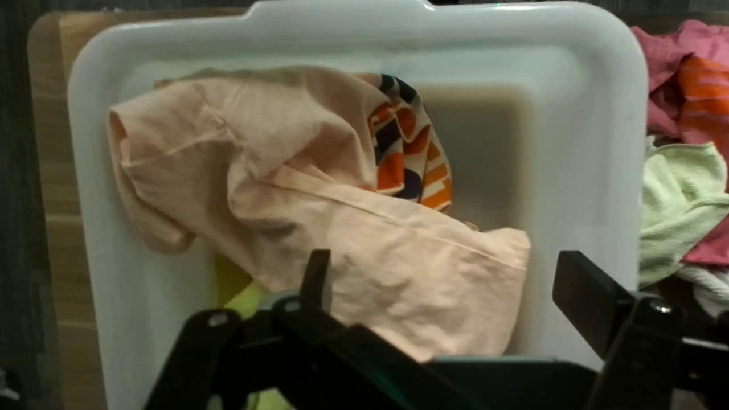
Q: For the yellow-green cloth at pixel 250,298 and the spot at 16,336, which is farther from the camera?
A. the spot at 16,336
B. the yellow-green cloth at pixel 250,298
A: A
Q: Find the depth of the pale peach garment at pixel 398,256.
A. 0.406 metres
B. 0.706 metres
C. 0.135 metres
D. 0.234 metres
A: D
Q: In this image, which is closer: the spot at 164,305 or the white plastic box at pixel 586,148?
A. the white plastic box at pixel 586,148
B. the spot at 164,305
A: A
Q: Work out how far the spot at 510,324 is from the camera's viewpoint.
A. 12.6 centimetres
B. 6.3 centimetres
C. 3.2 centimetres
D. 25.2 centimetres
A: D
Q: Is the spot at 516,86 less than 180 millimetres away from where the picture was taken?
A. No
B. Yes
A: A
